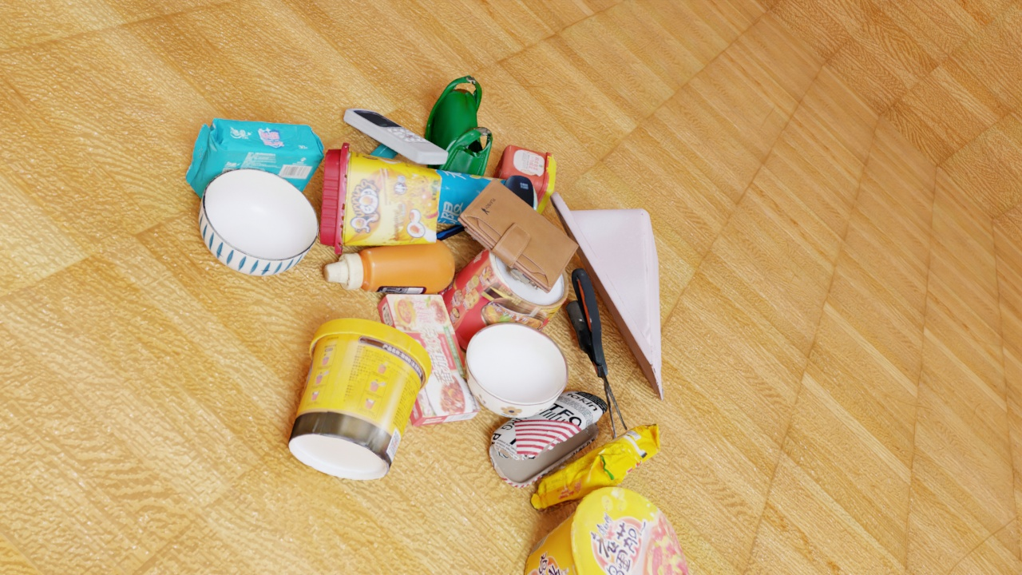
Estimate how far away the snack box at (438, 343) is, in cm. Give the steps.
Opposite edges: (409, 294), (446, 422)
Real size across the line of sight ≈ 14.8 cm
Apparent size = √((446 − 409)² + (422 − 294)²) = 133 px
Focal length ≈ 730 px
Depth = focal length × real size ÷ apparent size = 730 × 14.8 ÷ 133 = 81.2 cm
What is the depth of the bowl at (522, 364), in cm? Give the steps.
Opposite edges: (465, 370), (567, 370)
Real size across the line of sight ≈ 11.2 cm
Apparent size = 567 − 465 = 102 px
Depth = focal length × real size ÷ apparent size = 730 × 11.2 ÷ 102 = 80.2 cm
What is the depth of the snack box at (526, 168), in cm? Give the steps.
Opposite edges: (504, 148), (554, 191)
Real size across the line of sight ≈ 9.5 cm
Apparent size = √((554 − 504)² + (191 − 148)²) = 66 px
Depth = focal length × real size ÷ apparent size = 730 × 9.5 ÷ 66 = 105.1 cm
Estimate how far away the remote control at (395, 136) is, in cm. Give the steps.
Opposite edges: (346, 109), (444, 163)
Real size across the line of sight ≈ 14.6 cm
Apparent size = √((444 − 346)² + (163 − 109)²) = 112 px
Depth = focal length × real size ÷ apparent size = 730 × 14.6 ÷ 112 = 95.2 cm
